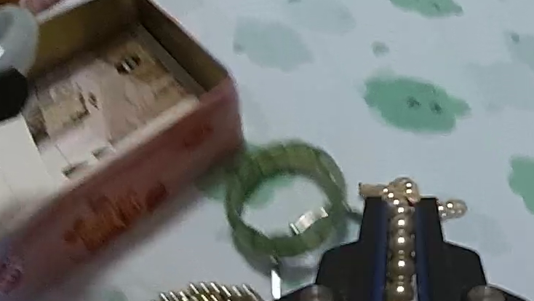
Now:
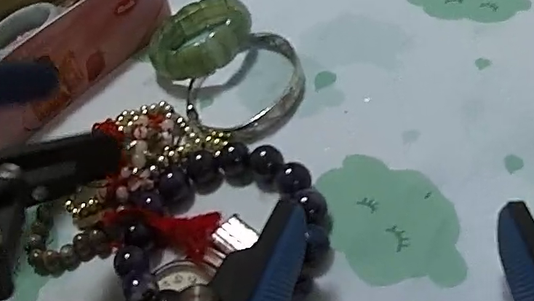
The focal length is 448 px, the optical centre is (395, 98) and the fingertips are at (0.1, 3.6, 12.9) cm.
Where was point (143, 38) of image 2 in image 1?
[212, 164]
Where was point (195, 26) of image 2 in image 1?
[275, 165]
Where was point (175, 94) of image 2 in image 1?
[256, 266]
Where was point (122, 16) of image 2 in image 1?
[192, 147]
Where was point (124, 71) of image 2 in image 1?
[190, 207]
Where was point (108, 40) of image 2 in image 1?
[172, 170]
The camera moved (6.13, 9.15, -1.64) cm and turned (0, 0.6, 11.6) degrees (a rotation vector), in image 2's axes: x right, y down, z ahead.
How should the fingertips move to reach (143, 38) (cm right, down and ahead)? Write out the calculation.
Same point in image 1: (212, 164)
Lens distortion: too large to triangulate
Depth ≈ 23.9 cm
Right of the camera ≈ -15.3 cm
Down from the camera ≈ -3.6 cm
From the fingertips = (right, down, depth) - fingertips = (-15.3, -3.6, 23.9) - (0.1, 3.6, 12.9) = (-15.4, -7.2, 11.0) cm
Would closing now pinch that exact spot? no
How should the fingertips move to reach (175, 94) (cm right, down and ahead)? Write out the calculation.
Same point in image 1: (256, 266)
Lens distortion: too large to triangulate
Depth ≈ 20.7 cm
Right of the camera ≈ -11.1 cm
Down from the camera ≈ -0.2 cm
From the fingertips = (right, down, depth) - fingertips = (-11.1, -0.2, 20.7) - (0.1, 3.6, 12.9) = (-11.2, -3.8, 7.8) cm
Would closing now pinch that exact spot? no
